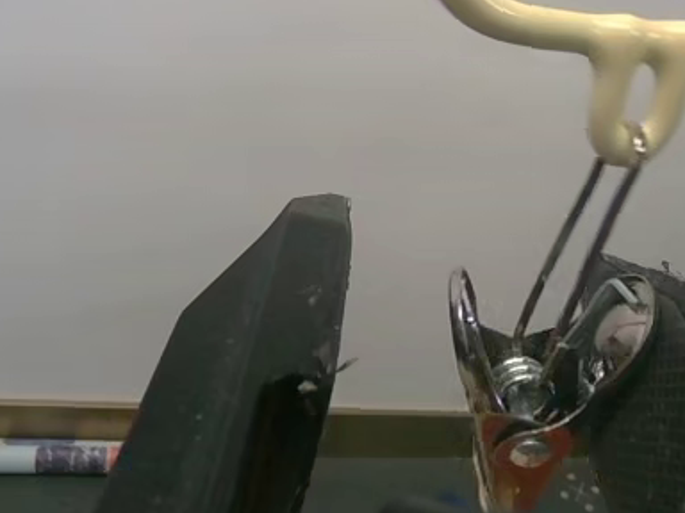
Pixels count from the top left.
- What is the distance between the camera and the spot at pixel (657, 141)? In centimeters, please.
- approximately 11.1cm
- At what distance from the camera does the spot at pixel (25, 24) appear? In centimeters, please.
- approximately 62.7cm
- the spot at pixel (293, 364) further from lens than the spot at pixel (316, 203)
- no
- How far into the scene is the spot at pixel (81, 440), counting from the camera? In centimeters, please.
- approximately 85.8cm
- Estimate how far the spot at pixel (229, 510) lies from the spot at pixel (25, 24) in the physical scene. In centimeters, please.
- approximately 66.2cm
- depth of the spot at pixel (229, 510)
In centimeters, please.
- approximately 6.4cm
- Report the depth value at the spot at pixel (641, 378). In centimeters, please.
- approximately 7.8cm
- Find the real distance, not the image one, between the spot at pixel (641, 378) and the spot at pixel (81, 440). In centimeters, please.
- approximately 87.2cm
